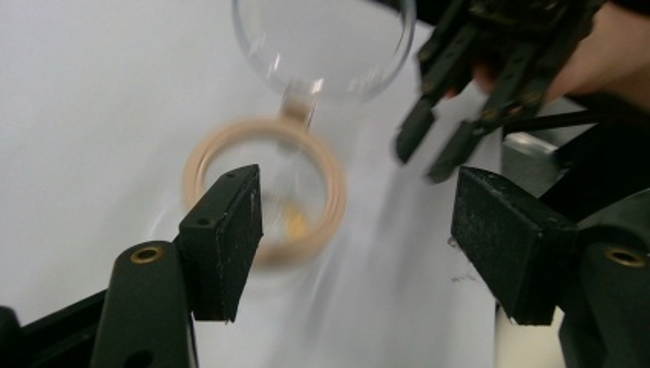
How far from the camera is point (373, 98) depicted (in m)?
0.34

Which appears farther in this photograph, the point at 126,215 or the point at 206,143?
the point at 126,215

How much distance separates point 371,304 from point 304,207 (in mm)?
89

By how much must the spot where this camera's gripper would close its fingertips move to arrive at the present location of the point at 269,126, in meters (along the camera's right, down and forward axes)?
(-0.040, -0.033, 0.068)

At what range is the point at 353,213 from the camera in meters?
0.27

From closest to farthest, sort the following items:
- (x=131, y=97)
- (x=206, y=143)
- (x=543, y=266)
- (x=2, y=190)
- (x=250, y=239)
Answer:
(x=543, y=266), (x=250, y=239), (x=206, y=143), (x=2, y=190), (x=131, y=97)

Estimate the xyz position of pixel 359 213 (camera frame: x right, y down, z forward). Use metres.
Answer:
(0.028, 0.024, 0.275)

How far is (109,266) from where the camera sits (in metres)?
0.21

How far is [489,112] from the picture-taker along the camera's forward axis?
0.19 meters

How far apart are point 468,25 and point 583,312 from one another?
0.20 meters

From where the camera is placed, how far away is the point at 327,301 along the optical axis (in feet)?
0.78

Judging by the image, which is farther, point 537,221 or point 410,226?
point 410,226

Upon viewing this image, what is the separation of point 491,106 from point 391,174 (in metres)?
0.12

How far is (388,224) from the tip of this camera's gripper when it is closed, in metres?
0.17

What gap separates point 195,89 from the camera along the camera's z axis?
288 millimetres

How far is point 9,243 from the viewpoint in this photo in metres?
0.20

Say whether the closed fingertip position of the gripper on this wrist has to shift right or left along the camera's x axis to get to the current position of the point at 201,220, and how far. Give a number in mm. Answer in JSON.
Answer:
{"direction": "left", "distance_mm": 37}

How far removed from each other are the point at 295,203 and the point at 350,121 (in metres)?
0.10

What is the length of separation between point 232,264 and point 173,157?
8.08 inches

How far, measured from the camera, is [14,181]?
0.22 metres

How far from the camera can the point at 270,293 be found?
23.0 centimetres

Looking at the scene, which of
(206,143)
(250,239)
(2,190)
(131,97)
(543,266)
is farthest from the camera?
(131,97)

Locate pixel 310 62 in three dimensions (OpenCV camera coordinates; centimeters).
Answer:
(-0.8, -6.5, 17.6)

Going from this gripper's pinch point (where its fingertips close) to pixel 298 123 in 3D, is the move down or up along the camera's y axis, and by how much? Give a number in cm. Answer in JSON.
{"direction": "up", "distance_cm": 3.6}

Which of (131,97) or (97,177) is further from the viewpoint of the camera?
(131,97)

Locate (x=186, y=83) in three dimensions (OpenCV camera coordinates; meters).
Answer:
(-0.121, -0.088, 0.288)
